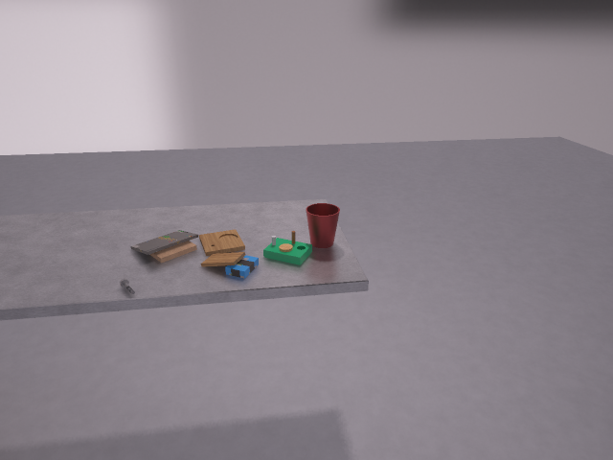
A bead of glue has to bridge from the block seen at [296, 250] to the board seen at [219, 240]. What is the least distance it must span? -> 0.06 meters.
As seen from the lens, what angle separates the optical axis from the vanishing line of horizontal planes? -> 25 degrees.
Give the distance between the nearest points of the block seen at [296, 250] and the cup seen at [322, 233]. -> 0.02 meters.
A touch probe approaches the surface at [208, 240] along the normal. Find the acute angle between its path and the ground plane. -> 90 degrees.
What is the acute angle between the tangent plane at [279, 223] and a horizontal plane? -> 0 degrees.
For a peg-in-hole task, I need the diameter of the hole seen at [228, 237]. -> 0.05 meters.
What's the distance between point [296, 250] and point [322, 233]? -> 0.08 meters.
